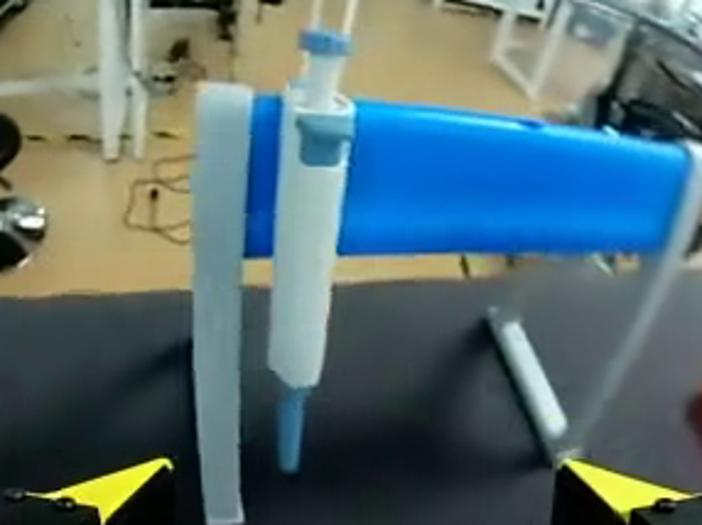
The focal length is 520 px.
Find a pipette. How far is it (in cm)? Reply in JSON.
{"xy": [305, 241], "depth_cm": 19.3}
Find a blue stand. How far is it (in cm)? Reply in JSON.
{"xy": [472, 180], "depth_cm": 23.6}
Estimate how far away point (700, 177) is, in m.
0.274
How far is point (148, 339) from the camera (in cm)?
41.3
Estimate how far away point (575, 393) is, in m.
0.473
